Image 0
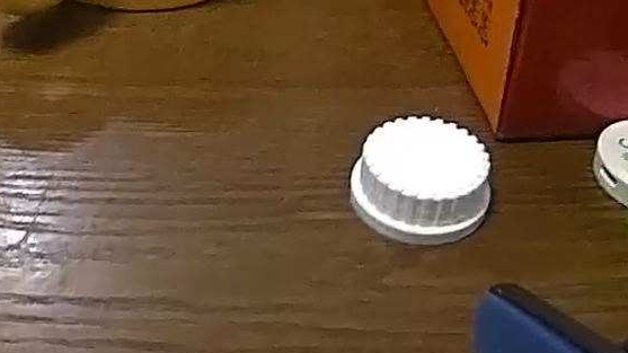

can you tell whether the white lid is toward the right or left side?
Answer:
Right
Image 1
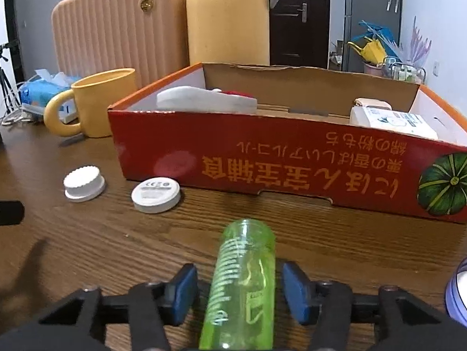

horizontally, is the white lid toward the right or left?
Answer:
Left
